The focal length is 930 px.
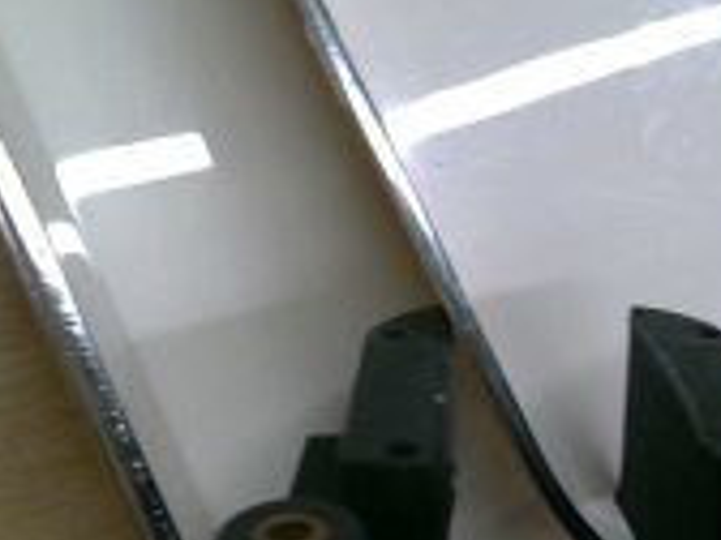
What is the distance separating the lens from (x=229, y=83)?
10.7 cm

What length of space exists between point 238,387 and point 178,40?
0.127 ft

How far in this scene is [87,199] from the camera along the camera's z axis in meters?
0.099

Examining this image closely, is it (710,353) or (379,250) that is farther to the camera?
(379,250)

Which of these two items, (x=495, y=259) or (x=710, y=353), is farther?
(x=495, y=259)

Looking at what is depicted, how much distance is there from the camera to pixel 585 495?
0.107 meters

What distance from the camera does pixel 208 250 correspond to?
10.2 centimetres

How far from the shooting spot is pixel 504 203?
12.0 cm

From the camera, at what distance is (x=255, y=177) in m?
0.105

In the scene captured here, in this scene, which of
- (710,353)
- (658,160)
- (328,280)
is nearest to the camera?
(710,353)

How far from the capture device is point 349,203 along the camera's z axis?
110mm

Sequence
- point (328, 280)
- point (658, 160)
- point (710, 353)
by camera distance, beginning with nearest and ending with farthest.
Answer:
point (710, 353)
point (328, 280)
point (658, 160)

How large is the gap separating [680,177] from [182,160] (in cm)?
7.4

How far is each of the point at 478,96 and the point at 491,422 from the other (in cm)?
4.4

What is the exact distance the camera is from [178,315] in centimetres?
9.9

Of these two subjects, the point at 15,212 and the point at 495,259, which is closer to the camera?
the point at 15,212

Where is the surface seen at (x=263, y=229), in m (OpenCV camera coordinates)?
(-0.010, -0.004, 0.104)

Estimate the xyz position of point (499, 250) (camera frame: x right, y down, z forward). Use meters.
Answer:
(0.018, -0.002, 0.117)

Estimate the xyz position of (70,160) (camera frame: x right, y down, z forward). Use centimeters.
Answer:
(-2.9, -1.1, 10.0)

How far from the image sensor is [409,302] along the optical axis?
0.362 feet

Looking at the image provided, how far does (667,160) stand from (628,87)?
0.012 meters

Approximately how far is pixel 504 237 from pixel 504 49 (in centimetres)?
2.8
